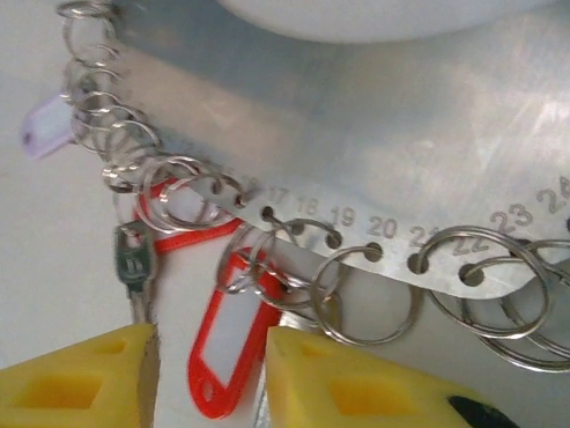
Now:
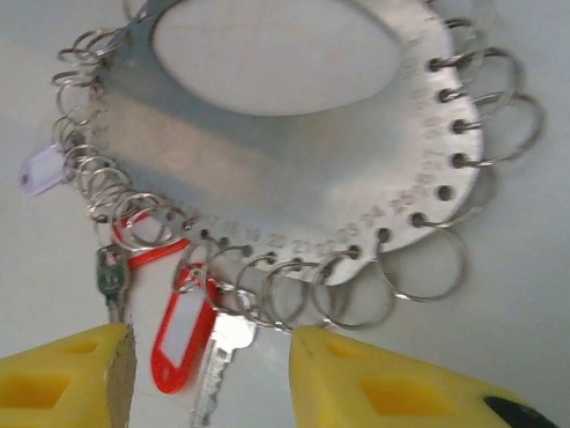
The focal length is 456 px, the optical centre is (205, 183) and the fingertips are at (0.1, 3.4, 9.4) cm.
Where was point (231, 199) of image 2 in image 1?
[305, 164]
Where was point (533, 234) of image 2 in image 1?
out of view
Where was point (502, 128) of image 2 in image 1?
out of view
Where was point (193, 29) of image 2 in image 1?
out of view
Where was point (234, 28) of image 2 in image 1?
out of view
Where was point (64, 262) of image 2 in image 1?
[76, 240]
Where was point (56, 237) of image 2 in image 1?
[66, 210]
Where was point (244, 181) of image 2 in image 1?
[324, 138]
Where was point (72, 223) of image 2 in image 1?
[85, 193]
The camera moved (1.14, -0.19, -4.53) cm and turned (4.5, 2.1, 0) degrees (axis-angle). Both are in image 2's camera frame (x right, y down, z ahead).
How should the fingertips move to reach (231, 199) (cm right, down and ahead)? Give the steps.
In image 1: (305, 164)
Lens distortion: small
Corrected for the turn = (305, 164) rotated by (-4.5, -2.1, 0) degrees = (288, 200)
Disparity in x = 288 - 231 = 57 px
Pixels from centre = 288 - 205 = 83 px
Depth = (focal length × move right - pixels from centre × move ahead) / disparity = (456 × 1.14 - 83 × (-4.53)) / 57 = (519.84 - (-375.99)) / 57 = 895.83 / 57 = 15.7 cm
Right of the camera = (x - centre x) × depth / focal length = (231 - 205) × 15.7 / 456 = 0.9 cm
Down from the camera = (y - centre y) × depth / focal length = (199 - 183) × 15.7 / 456 = 0.6 cm
Offset = (right, down, depth) - fingertips = (0.9, 0.6, 15.7) - (0.1, 3.4, 9.4) = (0.8, -2.8, 6.3) cm
Between the fingers? no
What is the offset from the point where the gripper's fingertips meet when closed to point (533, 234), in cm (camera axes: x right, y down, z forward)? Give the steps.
In image 1: out of view, so can't triangulate
Depth ≈ 11.0 cm
Right of the camera = (x - centre x) × depth / focal length = (533 - 205) × 11.0 / 456 = 7.9 cm
Down from the camera = (y - centre y) × depth / focal length = (234 - 183) × 11.0 / 456 = 1.2 cm
Offset = (right, down, depth) - fingertips = (7.9, 1.2, 11.0) - (0.1, 3.4, 9.4) = (7.8, -2.2, 1.6) cm
Between the fingers? no
